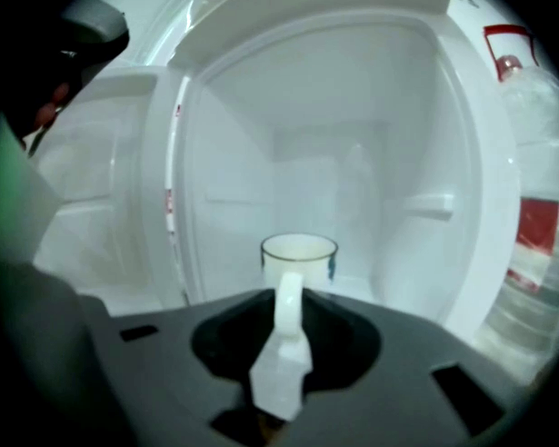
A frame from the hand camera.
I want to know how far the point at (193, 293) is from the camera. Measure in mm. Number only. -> 153
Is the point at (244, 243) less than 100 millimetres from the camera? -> No
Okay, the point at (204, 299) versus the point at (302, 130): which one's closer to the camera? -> point at (204, 299)
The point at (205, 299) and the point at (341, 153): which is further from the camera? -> point at (341, 153)
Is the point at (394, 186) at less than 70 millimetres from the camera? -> No
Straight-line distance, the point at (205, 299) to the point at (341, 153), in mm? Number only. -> 296
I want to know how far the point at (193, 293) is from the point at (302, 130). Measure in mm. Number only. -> 312
